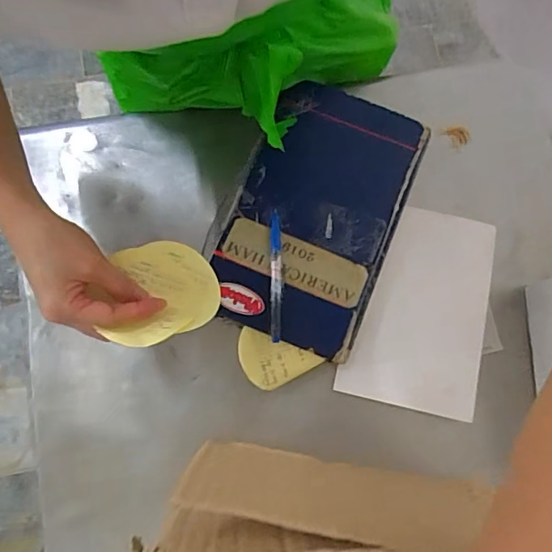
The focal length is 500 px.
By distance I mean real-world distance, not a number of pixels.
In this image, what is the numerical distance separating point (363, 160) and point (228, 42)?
0.18m

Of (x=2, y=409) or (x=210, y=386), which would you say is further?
(x=2, y=409)

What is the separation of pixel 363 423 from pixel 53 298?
32.8cm

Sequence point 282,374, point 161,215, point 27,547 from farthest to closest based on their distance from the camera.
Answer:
point 27,547 → point 161,215 → point 282,374

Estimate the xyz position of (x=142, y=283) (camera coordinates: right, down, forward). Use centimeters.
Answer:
(-10.9, 0.6, 40.7)

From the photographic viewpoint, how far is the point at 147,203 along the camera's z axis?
546 mm

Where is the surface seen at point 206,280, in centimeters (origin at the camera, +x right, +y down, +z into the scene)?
(-5.9, 0.4, 42.3)

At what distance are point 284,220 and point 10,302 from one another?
39.92 inches

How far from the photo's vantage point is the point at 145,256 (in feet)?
1.36

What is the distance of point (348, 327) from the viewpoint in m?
0.50

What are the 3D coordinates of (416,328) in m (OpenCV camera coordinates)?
(0.145, 0.054, 0.516)

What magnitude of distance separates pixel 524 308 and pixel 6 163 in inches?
20.30

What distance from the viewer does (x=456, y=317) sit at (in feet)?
1.70

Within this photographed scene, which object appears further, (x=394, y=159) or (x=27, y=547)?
(x=27, y=547)

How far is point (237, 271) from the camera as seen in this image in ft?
1.66

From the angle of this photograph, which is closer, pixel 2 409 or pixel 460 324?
pixel 460 324

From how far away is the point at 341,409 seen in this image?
0.52 meters

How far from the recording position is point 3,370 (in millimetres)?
1234

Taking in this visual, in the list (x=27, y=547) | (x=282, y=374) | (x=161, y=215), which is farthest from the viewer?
(x=27, y=547)

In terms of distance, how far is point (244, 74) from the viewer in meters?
0.47

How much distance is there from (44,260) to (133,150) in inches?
9.64

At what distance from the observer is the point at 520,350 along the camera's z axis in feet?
1.76

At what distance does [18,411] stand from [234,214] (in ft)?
3.22
